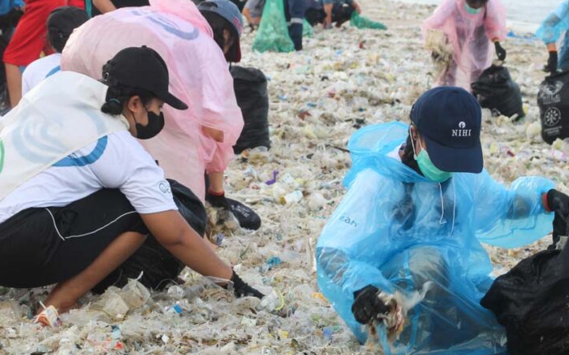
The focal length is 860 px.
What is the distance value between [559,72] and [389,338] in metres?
4.32

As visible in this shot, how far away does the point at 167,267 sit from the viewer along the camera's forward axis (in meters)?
3.73

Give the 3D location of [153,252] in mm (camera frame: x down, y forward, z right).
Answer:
(319, 3674, -554)

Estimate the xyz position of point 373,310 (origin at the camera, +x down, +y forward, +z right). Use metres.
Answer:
(0.44, 2.82, 0.29)

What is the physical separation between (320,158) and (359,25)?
8203mm

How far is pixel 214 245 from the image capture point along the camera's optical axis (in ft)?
14.8

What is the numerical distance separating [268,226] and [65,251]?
1769mm

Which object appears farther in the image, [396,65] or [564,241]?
[396,65]

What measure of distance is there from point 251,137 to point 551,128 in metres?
2.42

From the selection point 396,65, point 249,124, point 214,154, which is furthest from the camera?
point 396,65

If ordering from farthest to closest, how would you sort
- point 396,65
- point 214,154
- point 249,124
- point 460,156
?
point 396,65, point 249,124, point 214,154, point 460,156

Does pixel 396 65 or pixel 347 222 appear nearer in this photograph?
pixel 347 222

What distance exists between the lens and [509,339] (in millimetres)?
3149

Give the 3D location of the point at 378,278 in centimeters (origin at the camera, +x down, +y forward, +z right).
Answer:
(35, 291, 32)

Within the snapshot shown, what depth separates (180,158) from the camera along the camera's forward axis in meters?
4.29

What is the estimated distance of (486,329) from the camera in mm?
3233

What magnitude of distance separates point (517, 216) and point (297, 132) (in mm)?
3559

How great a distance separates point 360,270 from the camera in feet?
9.57

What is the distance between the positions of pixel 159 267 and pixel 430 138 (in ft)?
4.43

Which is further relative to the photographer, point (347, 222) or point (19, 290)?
point (19, 290)

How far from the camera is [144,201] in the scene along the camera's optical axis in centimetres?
329

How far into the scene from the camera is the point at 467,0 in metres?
7.50

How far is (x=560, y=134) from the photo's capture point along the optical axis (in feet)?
22.1
